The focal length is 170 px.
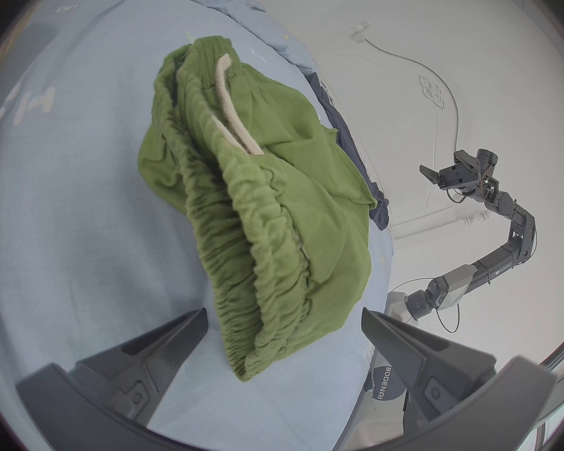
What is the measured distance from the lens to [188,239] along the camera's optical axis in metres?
0.092

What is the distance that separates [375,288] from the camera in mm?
349

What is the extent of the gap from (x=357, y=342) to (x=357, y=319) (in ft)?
0.118

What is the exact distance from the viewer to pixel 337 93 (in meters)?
0.883

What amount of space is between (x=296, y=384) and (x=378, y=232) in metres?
0.581

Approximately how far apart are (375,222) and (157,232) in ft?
2.068

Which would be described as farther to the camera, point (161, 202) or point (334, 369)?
point (334, 369)

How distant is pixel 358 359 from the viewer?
190mm

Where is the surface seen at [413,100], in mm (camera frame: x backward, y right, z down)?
(-632, 700, -679)

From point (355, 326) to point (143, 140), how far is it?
0.308 m

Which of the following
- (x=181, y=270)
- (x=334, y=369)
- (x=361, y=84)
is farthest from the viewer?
(x=361, y=84)

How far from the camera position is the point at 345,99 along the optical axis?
34.03 inches

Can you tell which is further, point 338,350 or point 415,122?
point 415,122

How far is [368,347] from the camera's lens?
8.89 inches

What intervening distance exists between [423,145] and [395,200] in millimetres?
334

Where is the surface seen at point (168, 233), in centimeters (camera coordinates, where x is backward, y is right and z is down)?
(-8.4, -6.3, 0.4)

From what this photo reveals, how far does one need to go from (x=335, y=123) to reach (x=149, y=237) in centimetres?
67.3

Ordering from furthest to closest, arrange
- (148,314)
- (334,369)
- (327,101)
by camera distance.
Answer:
1. (327,101)
2. (334,369)
3. (148,314)

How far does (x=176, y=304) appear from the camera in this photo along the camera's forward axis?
7.5 cm

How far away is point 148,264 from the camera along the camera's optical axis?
0.071m

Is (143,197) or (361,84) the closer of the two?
(143,197)

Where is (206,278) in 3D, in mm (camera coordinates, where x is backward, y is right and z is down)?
(-92, -45, 31)

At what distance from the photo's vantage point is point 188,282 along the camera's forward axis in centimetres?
8.3
